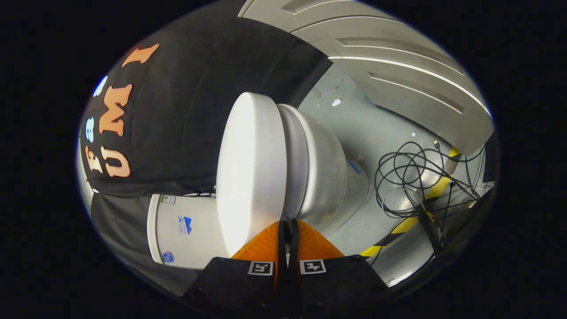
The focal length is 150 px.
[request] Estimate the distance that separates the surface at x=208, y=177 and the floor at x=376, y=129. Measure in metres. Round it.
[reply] The distance is about 1.15 metres.
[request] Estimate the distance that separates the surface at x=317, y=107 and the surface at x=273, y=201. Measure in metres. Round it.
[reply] The distance is about 0.63 metres.
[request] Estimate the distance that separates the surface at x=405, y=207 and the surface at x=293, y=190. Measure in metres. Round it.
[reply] The distance is about 0.37 metres.
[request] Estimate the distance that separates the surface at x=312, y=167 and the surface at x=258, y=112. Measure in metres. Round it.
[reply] The distance is about 0.09 metres.
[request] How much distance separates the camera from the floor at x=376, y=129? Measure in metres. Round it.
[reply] Approximately 0.40 metres.
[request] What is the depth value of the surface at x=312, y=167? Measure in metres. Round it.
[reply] The camera is 0.14 metres from the surface at x=312, y=167.
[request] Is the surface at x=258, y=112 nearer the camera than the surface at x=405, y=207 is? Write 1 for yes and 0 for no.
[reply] 1
